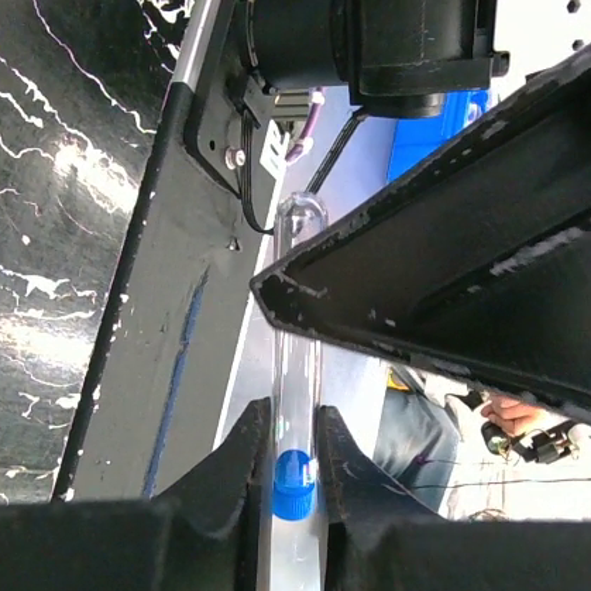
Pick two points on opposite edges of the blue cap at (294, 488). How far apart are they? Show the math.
True size ≈ 2.0 cm
Opposite edges: (294, 450), (294, 519)
Size in the image = 519 - 450 = 69 px
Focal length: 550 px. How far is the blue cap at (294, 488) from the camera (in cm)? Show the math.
Distance from the camera = focal length * true size / size in the image = 550 * 2.0 / 69 = 15.9 cm
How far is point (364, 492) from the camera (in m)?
0.085
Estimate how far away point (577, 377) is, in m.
0.099
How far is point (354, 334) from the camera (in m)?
0.113
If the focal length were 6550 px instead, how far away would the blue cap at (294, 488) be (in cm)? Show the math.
Distance from the camera = focal length * true size / size in the image = 6550 * 2.0 / 69 = 189.9 cm
